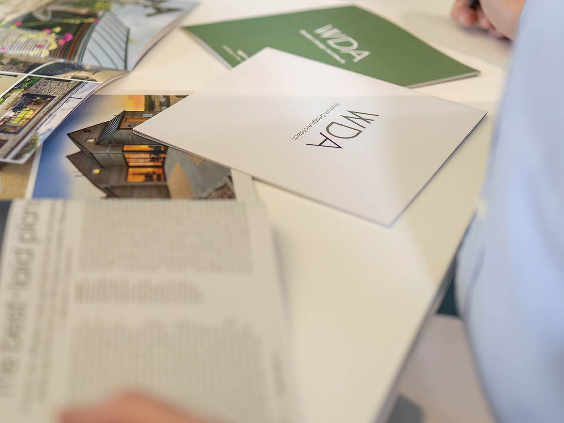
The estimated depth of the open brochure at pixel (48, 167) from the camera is 58 cm.
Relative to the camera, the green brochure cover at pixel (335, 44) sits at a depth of 77 cm.
